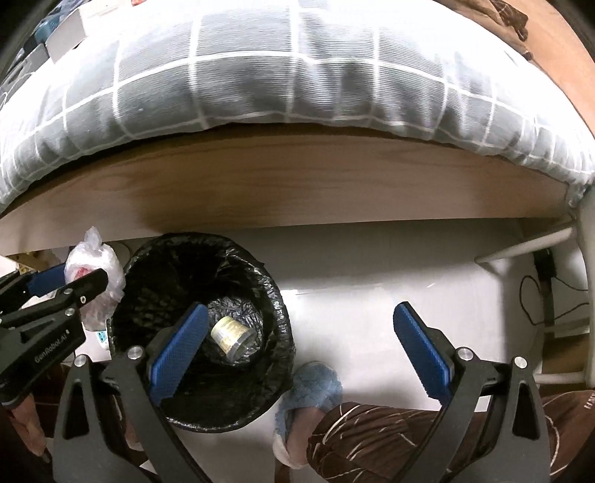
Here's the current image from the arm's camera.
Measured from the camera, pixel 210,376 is 34.8 centimetres away.
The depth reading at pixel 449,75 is 9.0 centimetres.
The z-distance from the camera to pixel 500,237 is 62.1 centimetres.
